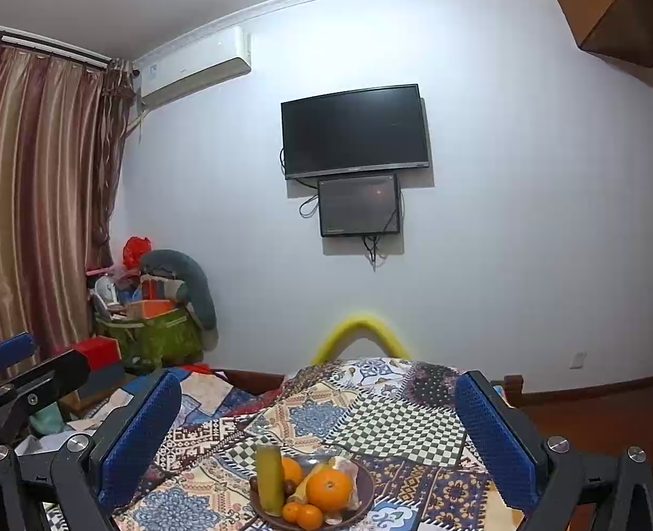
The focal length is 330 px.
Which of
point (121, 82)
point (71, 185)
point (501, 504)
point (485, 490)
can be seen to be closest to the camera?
point (501, 504)

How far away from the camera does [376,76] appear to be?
1501 millimetres

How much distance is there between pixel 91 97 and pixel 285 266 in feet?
6.073

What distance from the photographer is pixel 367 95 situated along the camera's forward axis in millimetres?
1462

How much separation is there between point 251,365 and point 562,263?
1831mm

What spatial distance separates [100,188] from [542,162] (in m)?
2.629

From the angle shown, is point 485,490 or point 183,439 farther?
point 183,439

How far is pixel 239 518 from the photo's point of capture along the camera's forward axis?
354mm

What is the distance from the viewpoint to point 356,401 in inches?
28.00

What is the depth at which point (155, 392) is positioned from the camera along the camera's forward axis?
0.087m

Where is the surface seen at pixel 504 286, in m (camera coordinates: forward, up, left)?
(1.446, -0.093, -0.877)

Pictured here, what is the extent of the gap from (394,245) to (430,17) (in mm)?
1326

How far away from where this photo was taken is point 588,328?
132.3 cm

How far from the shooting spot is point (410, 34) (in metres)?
1.416

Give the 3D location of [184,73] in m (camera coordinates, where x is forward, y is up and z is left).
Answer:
(1.672, 1.228, 0.881)

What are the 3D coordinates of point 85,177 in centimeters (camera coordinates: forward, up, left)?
(166.8, 60.2, 156.6)

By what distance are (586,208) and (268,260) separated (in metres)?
1.742

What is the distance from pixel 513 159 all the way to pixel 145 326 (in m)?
2.058

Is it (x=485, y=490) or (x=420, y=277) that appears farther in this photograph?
(x=420, y=277)

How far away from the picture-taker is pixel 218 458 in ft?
1.579

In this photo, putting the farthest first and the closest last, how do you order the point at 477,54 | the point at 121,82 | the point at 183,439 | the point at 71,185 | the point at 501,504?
the point at 121,82
the point at 71,185
the point at 477,54
the point at 183,439
the point at 501,504

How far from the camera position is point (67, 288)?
1.466m
